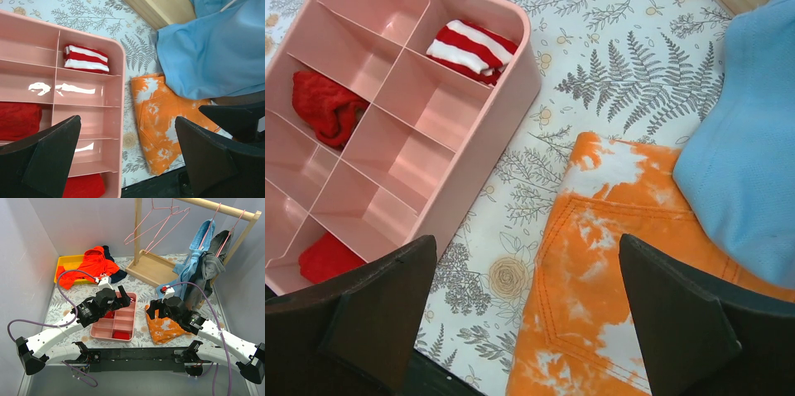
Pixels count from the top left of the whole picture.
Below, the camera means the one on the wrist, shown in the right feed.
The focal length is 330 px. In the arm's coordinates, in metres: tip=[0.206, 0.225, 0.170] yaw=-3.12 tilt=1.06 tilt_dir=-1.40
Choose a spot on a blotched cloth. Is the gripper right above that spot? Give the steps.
Blotched cloth: at (587, 264)
Where the gripper would land: (570, 249)
Error right in the picture ≈ 0.013 m
Error up in the picture ≈ -0.012 m
Picture right, in the arm's axes = (cos(yaw), sin(yaw)) = (cos(-3.12), sin(-3.12)) = (-1.000, -0.022)
Picture up, in the arm's axes = (-sin(yaw), cos(yaw)) = (0.022, -1.000)
Move = error right · picture right + error up · picture up = 0.013 · (-1.000, -0.022) + (-0.012) · (0.022, -1.000) = (-0.013, 0.012) m
Target = tip + move = (0.206, 0.225) + (-0.013, 0.012) = (0.193, 0.237) m
Distance to move = √((-0.013)² + 0.012²) = 0.018 m
Lined up (within 0.02 m)? 0.018 < 0.02, so yes
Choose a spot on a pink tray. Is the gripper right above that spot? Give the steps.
Pink tray: at (514, 74)
Where the gripper would land: (570, 249)
Error right in the picture ≈ -0.033 m
Error up in the picture ≈ 0.135 m
Picture right, in the arm's axes = (cos(yaw), sin(yaw)) = (cos(-3.12), sin(-3.12)) = (-1.000, -0.022)
Picture up, in the arm's axes = (-sin(yaw), cos(yaw)) = (0.022, -1.000)
Move = error right · picture right + error up · picture up = -0.033 · (-1.000, -0.022) + 0.135 · (0.022, -1.000) = (0.036, -0.134) m
Target = tip + move = (0.206, 0.225) + (0.036, -0.134) = (0.242, 0.091) m
Distance to move = √(0.036² + (-0.134)²) = 0.139 m
Lined up (within 0.02 m)? 0.139 ≥ 0.02, so no
